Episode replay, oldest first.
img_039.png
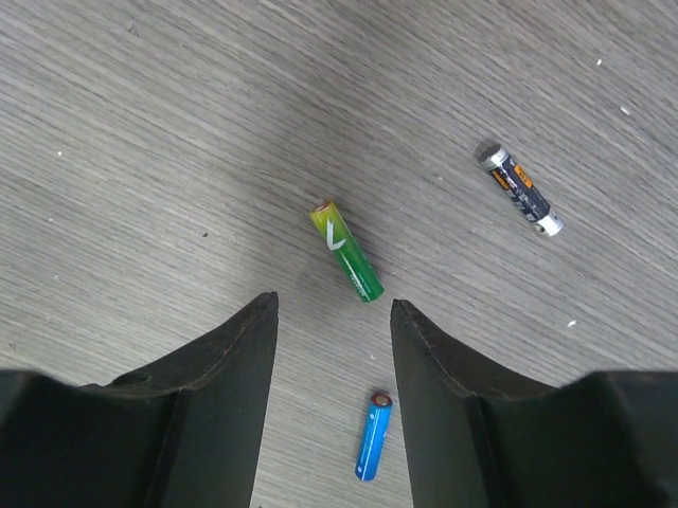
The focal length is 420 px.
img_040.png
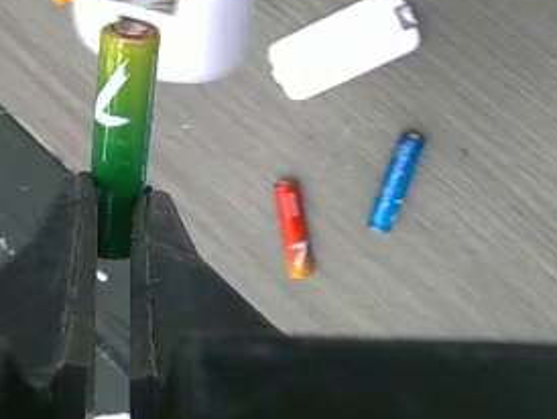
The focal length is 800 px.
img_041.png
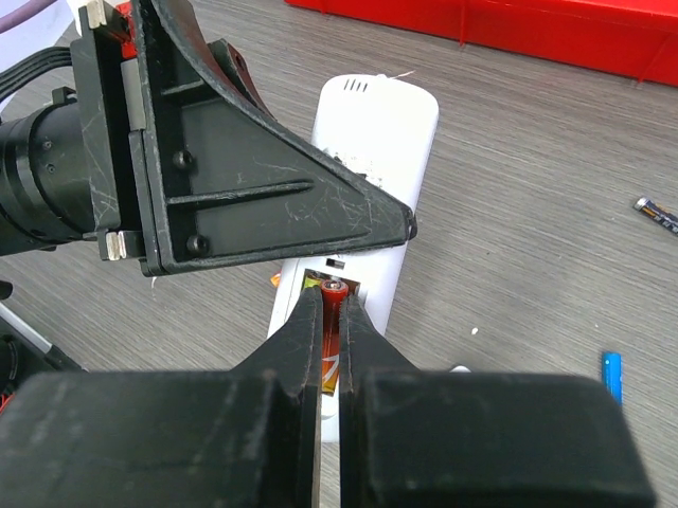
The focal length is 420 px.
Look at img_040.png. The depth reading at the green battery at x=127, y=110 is 5.1 inches.
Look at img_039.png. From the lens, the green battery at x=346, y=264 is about 6.3 inches away.
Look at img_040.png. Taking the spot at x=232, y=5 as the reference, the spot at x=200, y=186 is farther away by 7.7 inches.
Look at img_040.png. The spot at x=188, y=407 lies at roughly 1.4 inches from the camera.
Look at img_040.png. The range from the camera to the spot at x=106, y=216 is 4.7 inches.
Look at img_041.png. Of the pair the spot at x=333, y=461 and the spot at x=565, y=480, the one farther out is the spot at x=333, y=461.
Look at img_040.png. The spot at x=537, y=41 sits 12.7 inches from the camera.
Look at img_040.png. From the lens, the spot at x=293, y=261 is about 14.2 inches away.
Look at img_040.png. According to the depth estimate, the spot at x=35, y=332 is 3.0 inches from the camera.
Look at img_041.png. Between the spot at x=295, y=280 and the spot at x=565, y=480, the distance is 5.1 inches.
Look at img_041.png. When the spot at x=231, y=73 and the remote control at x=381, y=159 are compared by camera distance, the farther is the spot at x=231, y=73.
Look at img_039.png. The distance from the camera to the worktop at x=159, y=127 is 5.8 inches.
